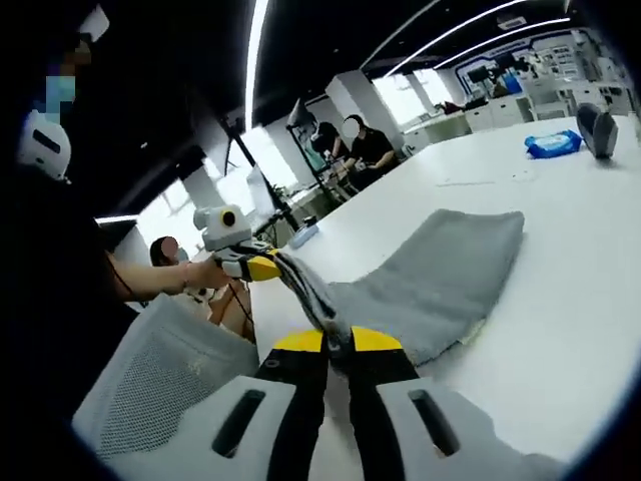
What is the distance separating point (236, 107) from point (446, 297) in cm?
412.8

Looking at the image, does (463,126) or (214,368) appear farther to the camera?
(463,126)

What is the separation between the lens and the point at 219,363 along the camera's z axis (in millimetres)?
244

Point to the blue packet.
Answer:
(554, 145)

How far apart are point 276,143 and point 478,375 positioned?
16.605ft

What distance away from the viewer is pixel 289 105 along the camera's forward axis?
4.232 meters

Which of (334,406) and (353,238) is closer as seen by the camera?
(334,406)

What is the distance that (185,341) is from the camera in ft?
0.775

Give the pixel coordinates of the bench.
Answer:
(571,332)

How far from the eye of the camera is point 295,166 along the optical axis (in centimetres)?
462.2

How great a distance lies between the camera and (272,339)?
0.328 meters

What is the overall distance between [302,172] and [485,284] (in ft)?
15.686

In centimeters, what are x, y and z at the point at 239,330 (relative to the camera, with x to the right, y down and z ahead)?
(-42.9, 45.2, 84.5)

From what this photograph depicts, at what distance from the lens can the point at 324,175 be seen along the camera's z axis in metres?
2.309

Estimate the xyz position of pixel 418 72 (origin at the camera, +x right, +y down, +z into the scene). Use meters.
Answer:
(2.704, -5.039, 4.801)

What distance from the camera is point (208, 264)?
12.79 inches

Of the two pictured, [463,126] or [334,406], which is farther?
[463,126]

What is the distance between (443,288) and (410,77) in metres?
7.019

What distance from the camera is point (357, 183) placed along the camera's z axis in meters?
2.410
